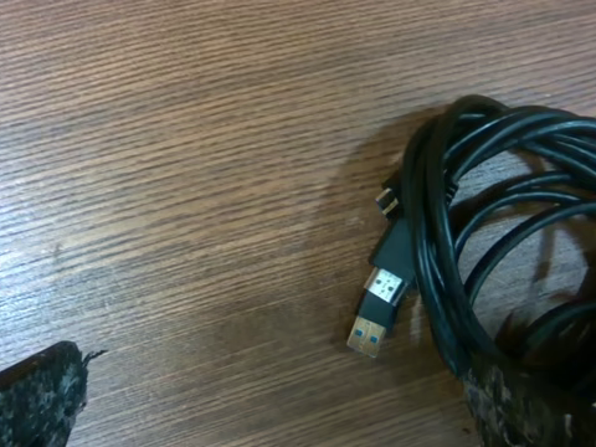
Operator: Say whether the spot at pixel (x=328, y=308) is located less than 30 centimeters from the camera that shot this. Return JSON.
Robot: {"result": true}
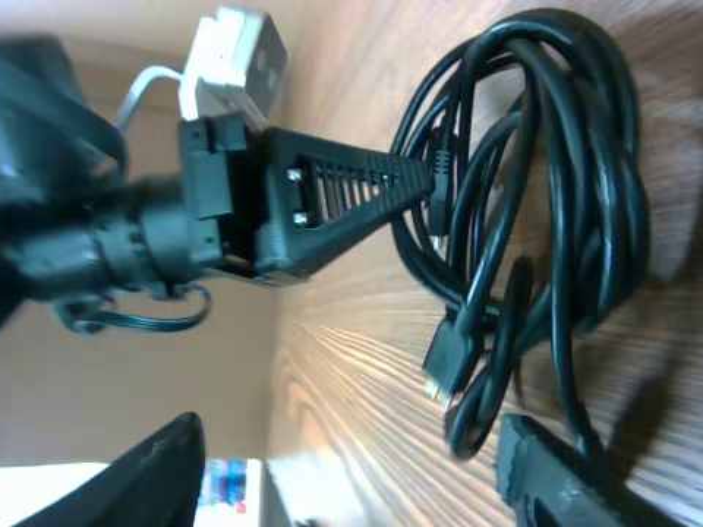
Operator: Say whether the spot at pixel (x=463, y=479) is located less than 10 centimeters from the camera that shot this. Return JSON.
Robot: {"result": false}
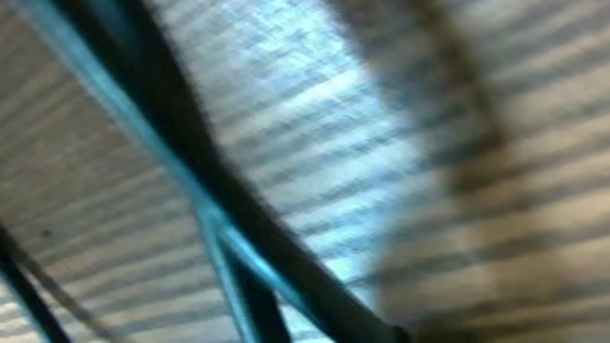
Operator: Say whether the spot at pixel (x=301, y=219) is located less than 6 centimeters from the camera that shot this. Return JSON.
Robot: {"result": false}
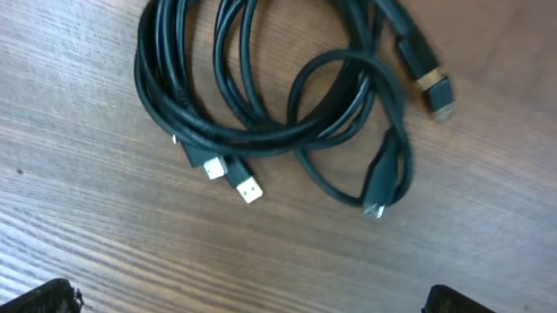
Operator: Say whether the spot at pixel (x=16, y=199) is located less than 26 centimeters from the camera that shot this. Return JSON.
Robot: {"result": true}
